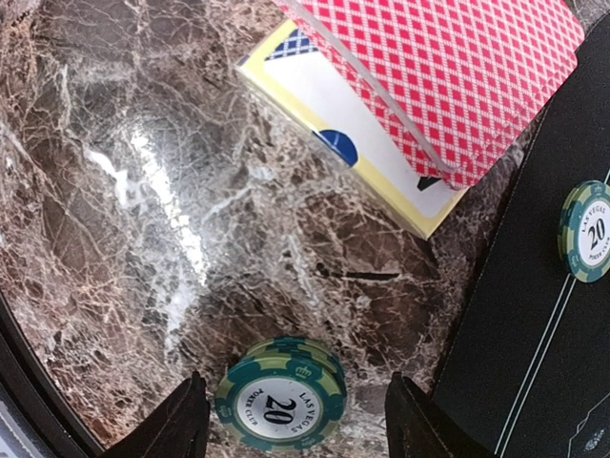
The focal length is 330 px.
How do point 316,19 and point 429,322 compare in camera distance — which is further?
point 429,322

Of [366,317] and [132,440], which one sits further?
[366,317]

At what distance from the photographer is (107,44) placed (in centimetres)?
8.8

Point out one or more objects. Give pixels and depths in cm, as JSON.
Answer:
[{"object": "green chip", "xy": [278, 408], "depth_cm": 8.9}]

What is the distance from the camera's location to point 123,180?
0.096m

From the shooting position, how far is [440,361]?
0.106 metres

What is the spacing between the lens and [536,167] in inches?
3.65

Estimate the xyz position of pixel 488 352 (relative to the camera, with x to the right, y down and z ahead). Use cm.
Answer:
(7.3, 4.7, 10.4)

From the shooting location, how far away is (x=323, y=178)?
0.096 m

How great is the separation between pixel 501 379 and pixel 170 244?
13.7cm

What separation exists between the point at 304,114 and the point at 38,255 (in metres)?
0.111

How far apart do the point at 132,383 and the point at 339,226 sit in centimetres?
9.9

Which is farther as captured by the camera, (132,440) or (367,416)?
(367,416)

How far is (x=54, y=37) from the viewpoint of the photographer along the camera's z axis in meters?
0.086

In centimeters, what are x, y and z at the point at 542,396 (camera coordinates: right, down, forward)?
(11.5, 7.8, 10.9)

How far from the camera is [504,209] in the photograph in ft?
0.321

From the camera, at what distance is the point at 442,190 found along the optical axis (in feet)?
0.251

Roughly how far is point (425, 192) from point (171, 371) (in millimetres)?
103
